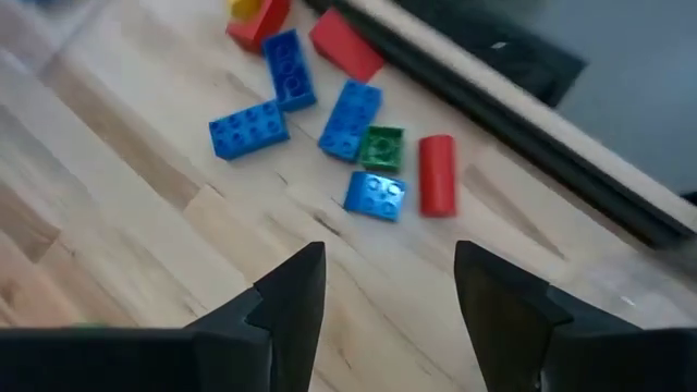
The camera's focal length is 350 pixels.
Since the blue block @ (251,130) won't move, the red cylinder must go to the left in the image to meet it.
If the robot picked up the small blue plastic brick @ (289,69), it would carry it to the red cylinder by moving it to the right in the frame.
In image terms, the vertical direction the red cylinder must move to reach the red block @ (342,47) is up.
